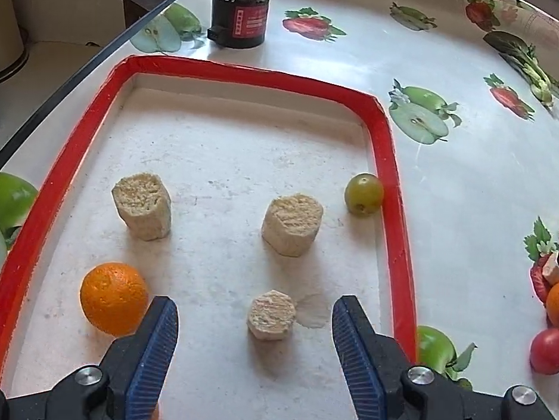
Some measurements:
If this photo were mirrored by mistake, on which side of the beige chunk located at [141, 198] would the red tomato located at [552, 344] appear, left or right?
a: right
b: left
b: left
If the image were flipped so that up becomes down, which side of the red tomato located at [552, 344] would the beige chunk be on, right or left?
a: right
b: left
b: left
